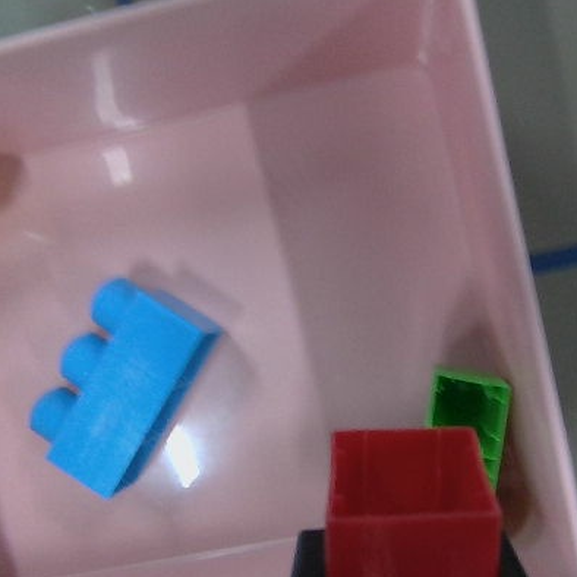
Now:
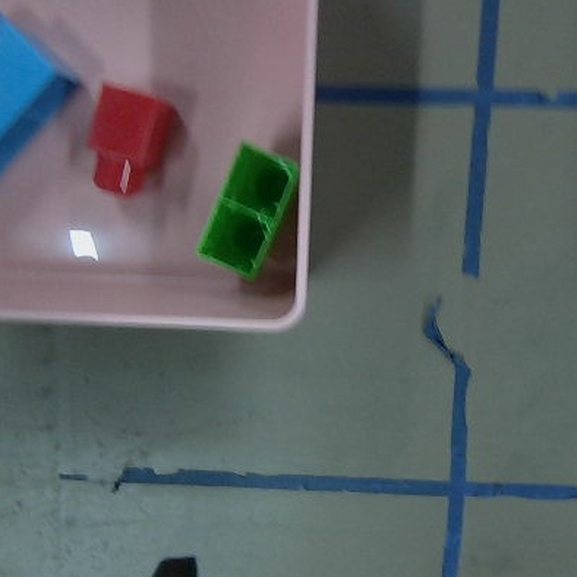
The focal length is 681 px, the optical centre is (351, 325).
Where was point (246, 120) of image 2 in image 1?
[412, 328]
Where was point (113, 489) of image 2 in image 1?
out of view
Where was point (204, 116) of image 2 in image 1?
[361, 333]
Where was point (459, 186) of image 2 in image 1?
out of view
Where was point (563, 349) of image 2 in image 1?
out of view
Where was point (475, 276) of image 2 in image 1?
out of view
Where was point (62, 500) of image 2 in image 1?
out of view
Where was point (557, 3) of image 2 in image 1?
out of view
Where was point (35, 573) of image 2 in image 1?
out of view
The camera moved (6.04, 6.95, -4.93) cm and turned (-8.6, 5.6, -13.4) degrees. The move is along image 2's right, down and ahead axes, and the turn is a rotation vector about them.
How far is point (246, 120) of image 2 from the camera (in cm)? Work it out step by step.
In image 1: (412, 328)
Lens distortion: small
Corrected for the turn = (412, 328) rotated by (8.6, -5.6, 13.4) degrees = (356, 233)
Parallax in y = 233 - 120 = 113 px
Pixels from centre = 233 - 325 = -92 px
Depth = (focal length * move down - pixels from centre * move ahead) / parallax = (681 * 6.95 - (-92) * (-4.93)) / 113 = (4732.95 - 453.56) / 113 = 4279.39 / 113 = 37.9 cm
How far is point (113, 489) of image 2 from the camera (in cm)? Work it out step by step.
In image 1: out of view, so can't triangulate
Depth: about 42.8 cm
